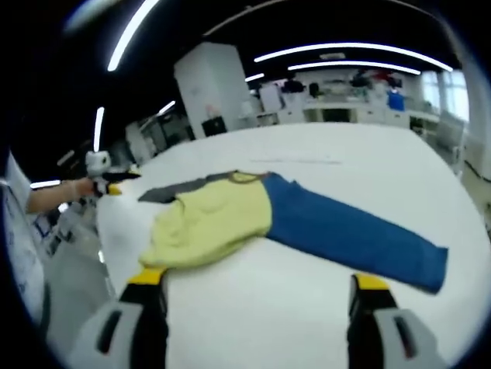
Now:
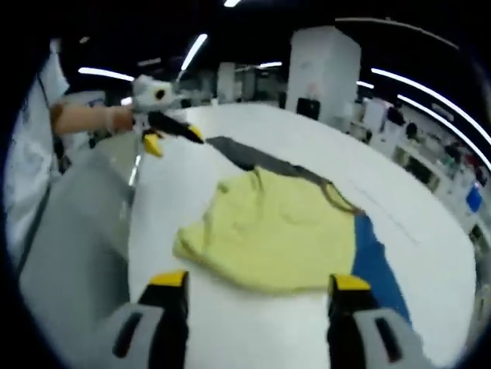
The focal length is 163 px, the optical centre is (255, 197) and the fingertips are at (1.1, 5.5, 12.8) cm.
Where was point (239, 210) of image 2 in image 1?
[169, 224]
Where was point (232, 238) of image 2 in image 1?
[172, 243]
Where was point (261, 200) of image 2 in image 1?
[183, 211]
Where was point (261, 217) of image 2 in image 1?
[186, 220]
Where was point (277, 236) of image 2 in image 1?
[203, 226]
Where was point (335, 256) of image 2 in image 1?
[254, 213]
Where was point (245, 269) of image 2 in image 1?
[190, 256]
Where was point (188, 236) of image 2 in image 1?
[145, 257]
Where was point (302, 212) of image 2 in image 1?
[217, 201]
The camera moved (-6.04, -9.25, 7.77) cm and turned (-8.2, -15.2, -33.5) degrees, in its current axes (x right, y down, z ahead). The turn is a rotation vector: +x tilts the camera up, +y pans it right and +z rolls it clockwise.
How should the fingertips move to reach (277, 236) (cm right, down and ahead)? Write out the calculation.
Match in image 1: (203, 226)
Lens distortion: small
With the camera's turn undone = (203, 226) rotated by (8.2, 15.2, 33.5) degrees = (245, 183)
Shift in y = 183 - 236 = -53 px
Pixels from centre = 183 - 197 = -14 px
Depth = (focal length * move down - pixels from centre * move ahead) / shift = (163 * (-9.25) - (-14) * 7.77) / (-53) = (-1507.75 - (-108.78)) / (-53) = -1398.97 / (-53) = 26.4 cm
Right of the camera ≈ 3.6 cm
Down from the camera ≈ 6.5 cm
Offset = (right, down, depth) - fingertips = (3.6, 6.5, 26.4) - (1.1, 5.5, 12.8) = (2.5, 1.0, 13.6) cm
Would the fingertips close on that exact spot? no
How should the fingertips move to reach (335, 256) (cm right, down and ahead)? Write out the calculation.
Match in image 1: (254, 213)
Lens distortion: too large to triangulate
Estimated depth ≈ 23.0 cm
Right of the camera ≈ 13.0 cm
Down from the camera ≈ 9.6 cm
Offset = (right, down, depth) - fingertips = (13.0, 9.6, 23.0) - (1.1, 5.5, 12.8) = (11.9, 4.1, 10.2) cm
Would the fingertips close on that exact spot? no
